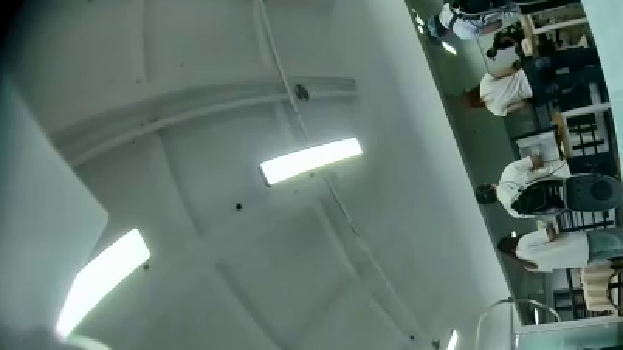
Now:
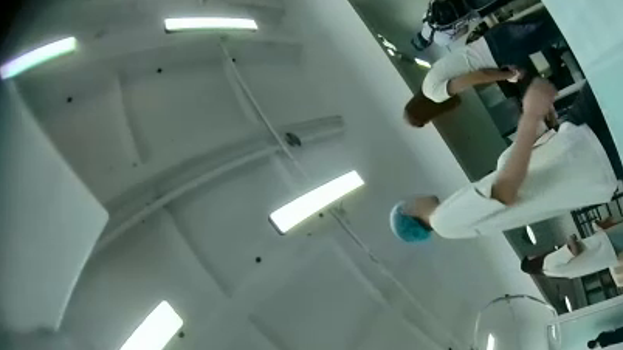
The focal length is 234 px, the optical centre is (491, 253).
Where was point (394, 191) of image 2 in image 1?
[390, 168]
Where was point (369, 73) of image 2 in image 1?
[394, 45]
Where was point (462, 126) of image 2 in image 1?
[471, 119]
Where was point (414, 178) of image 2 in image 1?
[413, 160]
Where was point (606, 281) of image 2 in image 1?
[578, 301]
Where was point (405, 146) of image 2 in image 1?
[411, 125]
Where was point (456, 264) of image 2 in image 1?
[435, 253]
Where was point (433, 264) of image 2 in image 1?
[413, 249]
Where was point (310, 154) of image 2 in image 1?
[315, 111]
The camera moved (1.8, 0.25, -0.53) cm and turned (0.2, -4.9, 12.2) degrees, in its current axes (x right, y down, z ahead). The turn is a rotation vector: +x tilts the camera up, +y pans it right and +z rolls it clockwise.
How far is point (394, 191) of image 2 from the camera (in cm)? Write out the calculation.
Same point in image 1: (390, 168)
Lens distortion: too large to triangulate
Estimated depth ≈ 374.0 cm
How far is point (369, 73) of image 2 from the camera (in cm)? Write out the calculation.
Same point in image 1: (394, 45)
Lens distortion: too large to triangulate
Estimated depth ≈ 273.6 cm
